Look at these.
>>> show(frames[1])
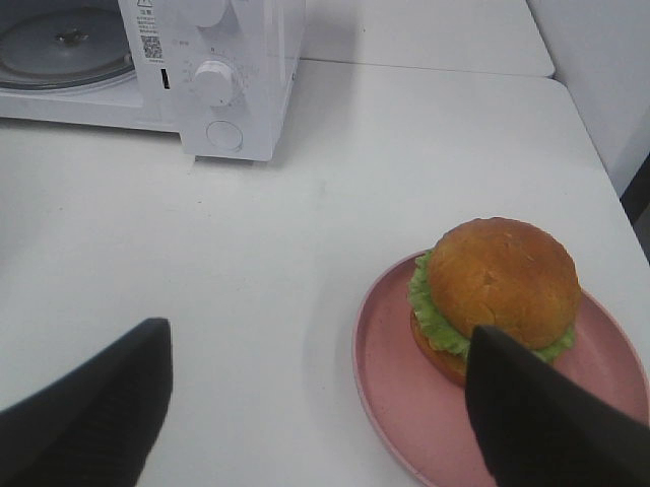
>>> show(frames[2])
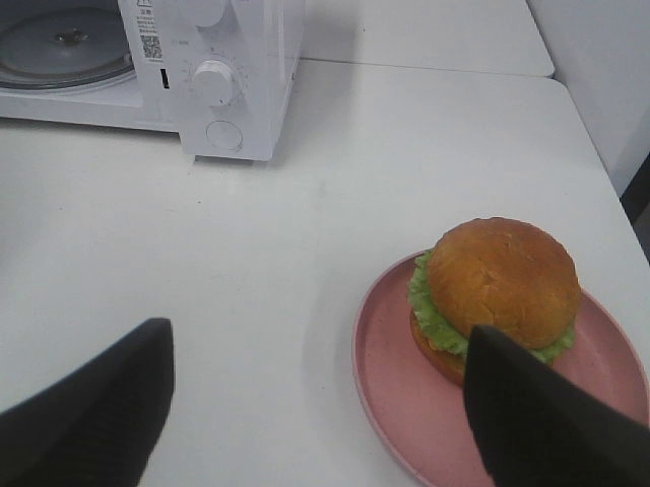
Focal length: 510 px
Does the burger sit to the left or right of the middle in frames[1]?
right
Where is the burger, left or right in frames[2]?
right
